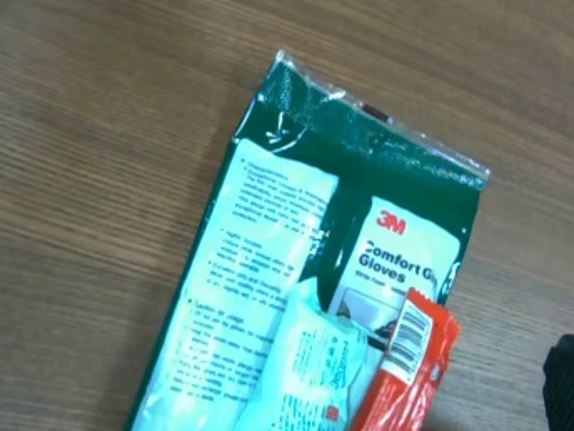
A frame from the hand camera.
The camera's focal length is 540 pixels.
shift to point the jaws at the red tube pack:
2 inches right, 4 inches down
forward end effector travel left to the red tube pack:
3 inches
